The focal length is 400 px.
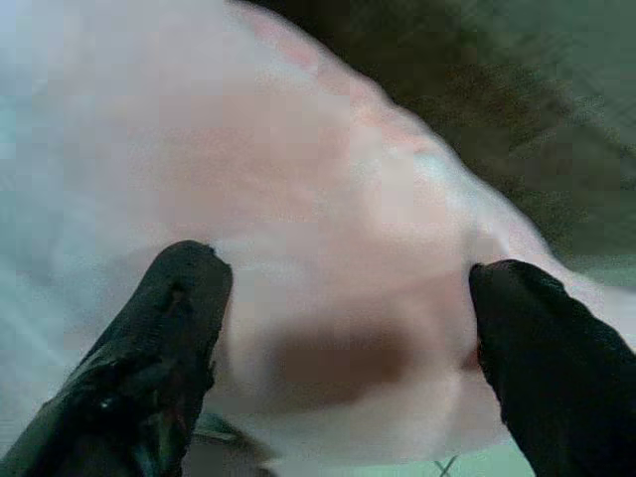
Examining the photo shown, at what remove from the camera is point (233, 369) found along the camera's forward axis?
0.355 feet

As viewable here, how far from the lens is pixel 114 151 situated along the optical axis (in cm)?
10.4

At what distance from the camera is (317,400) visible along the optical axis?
11.1 centimetres

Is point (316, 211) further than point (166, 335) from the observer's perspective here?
Yes

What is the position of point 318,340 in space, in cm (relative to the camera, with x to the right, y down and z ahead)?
(0.0, 2.8, 10.6)

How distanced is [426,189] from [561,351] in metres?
0.050

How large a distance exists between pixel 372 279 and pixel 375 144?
0.112 ft

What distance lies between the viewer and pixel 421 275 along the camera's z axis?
10.2 cm

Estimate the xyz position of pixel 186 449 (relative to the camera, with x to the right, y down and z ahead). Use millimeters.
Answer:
(-22, 36, 67)

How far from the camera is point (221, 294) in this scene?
0.319ft

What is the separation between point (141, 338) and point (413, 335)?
6.5cm

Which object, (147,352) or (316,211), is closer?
(147,352)

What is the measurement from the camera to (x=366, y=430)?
4.45 inches

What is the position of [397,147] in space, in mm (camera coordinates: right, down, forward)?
(20, -22, 103)

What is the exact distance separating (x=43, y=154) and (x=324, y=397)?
0.329 feet

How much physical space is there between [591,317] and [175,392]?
2.87 inches

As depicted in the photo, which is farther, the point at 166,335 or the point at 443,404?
the point at 443,404

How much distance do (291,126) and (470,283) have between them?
0.060 metres

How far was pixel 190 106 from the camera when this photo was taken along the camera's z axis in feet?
0.329

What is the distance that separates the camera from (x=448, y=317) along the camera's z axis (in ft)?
0.330

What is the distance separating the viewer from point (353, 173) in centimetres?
10.1
